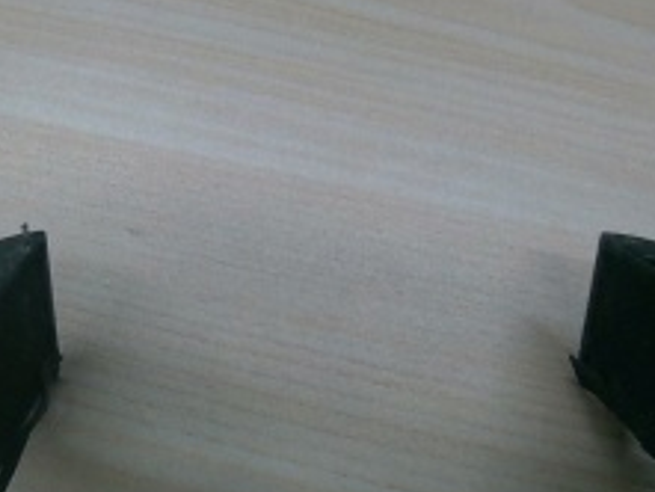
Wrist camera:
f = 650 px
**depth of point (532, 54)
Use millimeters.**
136 millimeters.

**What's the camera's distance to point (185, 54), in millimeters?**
130 millimeters.

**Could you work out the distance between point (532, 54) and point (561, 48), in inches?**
0.3 inches.

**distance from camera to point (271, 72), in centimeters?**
12.9 centimeters.

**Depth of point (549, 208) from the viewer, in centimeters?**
12.0 centimeters.

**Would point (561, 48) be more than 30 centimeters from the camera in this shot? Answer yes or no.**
No.

